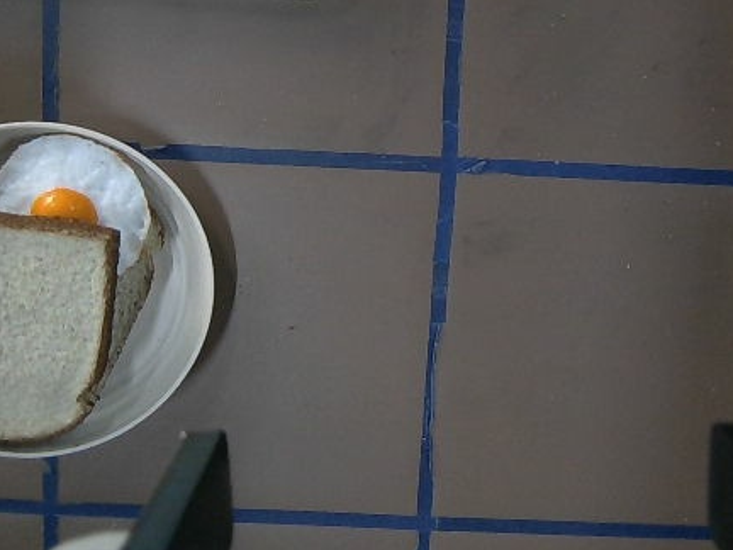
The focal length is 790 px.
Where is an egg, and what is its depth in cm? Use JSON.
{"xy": [56, 175], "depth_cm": 46.5}
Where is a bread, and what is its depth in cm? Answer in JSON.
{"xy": [16, 291], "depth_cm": 45.8}
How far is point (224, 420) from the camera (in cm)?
51.4
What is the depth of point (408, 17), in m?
0.481
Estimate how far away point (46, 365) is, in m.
0.468
